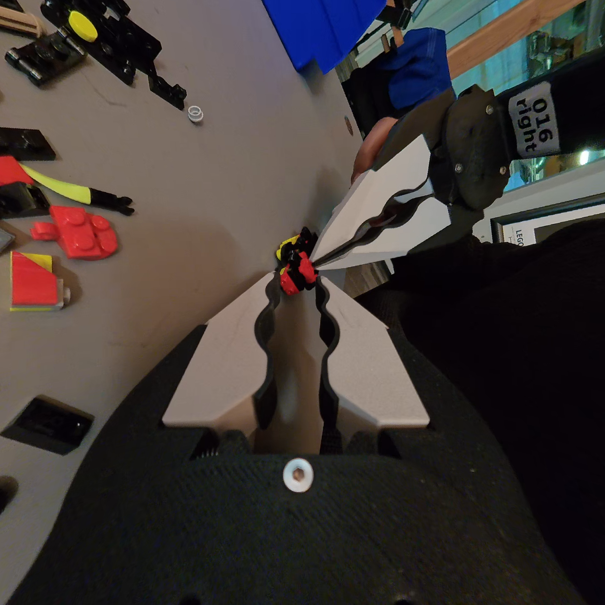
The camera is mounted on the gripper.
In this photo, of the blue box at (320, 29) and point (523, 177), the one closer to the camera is the blue box at (320, 29).
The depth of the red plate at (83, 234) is 0.08 meters.
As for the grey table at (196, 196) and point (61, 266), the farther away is the grey table at (196, 196).
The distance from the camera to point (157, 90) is 0.12 meters.
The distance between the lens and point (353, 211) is 0.15 meters.
